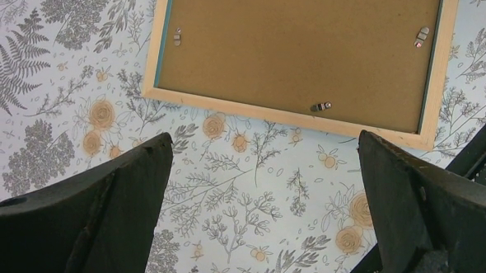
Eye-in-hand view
Query: distance gripper fingertips→the pale floral-patterned cover located at [266, 213]?
Options: 7.3 cm | 25.6 cm | 48.0 cm | 13.6 cm
Result: 25.6 cm
